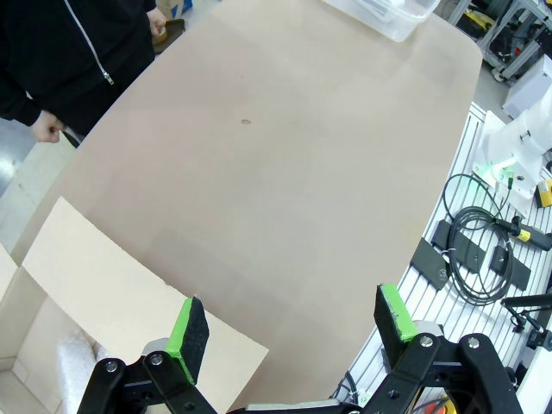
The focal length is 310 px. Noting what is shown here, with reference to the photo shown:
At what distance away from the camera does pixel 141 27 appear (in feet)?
1.91

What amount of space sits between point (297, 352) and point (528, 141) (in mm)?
678

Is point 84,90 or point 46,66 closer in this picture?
point 46,66

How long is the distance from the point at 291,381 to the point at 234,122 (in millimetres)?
429

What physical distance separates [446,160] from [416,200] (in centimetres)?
11.4

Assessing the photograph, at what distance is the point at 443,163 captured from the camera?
20.67 inches

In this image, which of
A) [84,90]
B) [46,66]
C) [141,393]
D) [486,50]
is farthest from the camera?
[486,50]

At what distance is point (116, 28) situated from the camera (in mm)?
507

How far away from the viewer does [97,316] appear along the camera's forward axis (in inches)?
12.88

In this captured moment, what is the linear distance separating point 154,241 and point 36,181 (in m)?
1.45

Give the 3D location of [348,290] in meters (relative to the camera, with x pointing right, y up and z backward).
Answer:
(0.113, -0.124, -0.460)

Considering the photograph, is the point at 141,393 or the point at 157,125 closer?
the point at 141,393

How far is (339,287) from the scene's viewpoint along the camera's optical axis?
46.1cm

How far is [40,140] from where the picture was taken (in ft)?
1.95

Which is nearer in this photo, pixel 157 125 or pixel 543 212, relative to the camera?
pixel 157 125

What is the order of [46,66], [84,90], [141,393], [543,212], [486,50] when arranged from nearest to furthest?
[141,393]
[46,66]
[84,90]
[543,212]
[486,50]

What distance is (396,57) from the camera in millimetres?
582

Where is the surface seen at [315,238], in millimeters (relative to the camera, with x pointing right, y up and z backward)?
(63, -45, -477)

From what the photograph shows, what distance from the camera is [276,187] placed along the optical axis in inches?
19.41

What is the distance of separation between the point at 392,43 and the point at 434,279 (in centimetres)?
52.5

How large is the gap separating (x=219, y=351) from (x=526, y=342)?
31.56 inches

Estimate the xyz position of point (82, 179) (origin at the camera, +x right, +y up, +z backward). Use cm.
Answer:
(-33.7, 5.2, -47.5)

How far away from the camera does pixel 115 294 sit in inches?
13.18
